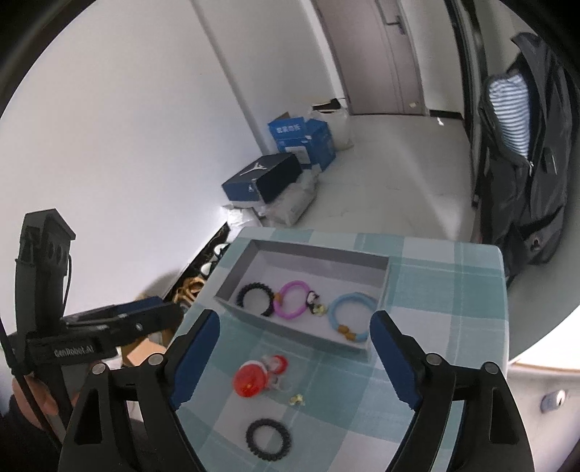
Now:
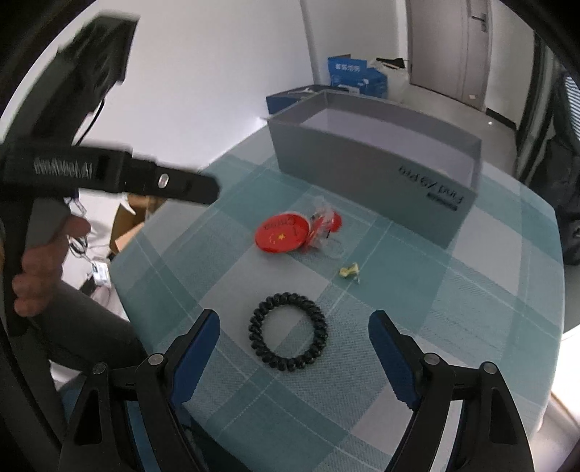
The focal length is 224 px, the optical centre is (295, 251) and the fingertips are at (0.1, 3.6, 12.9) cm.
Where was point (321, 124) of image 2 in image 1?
[258, 269]
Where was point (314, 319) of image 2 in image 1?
[281, 432]
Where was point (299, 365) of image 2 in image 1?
[278, 457]
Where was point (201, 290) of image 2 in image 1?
[210, 424]
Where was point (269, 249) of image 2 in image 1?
[244, 394]
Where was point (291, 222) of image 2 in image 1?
[254, 372]
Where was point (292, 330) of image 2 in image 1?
[271, 439]
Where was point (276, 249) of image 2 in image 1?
[247, 393]
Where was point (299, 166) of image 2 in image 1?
[251, 317]
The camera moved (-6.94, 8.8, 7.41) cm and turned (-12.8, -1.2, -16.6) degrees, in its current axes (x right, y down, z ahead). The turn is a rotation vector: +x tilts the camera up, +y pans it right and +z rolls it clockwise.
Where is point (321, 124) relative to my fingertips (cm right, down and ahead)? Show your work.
Same point in image 1: (258, 269)
Lens distortion: too large to triangulate
Estimated depth ≈ 23.6 cm
Right of the camera ≈ 3.1 cm
Down from the camera ≈ -15.2 cm
Offset = (right, down, depth) − fingertips = (3.1, -15.2, 23.6) − (0.1, 3.6, 12.9) = (3.0, -18.8, 10.7) cm
Would closing now pinch that exact spot? no
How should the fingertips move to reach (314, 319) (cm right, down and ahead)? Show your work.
Same point in image 1: (281, 432)
Lens distortion: too large to triangulate
Estimated depth ≈ 13.7 cm
Right of the camera = (x − centre x) × depth / focal length = (314 − 295) × 13.7 / 224 = 1.2 cm
Down from the camera = (y − centre y) × depth / focal length = (319 − 251) × 13.7 / 224 = 4.2 cm
Offset = (right, down, depth) − fingertips = (1.2, 4.2, 13.7) − (0.1, 3.6, 12.9) = (1.1, 0.6, 0.8) cm
Would closing now pinch that exact spot? maybe
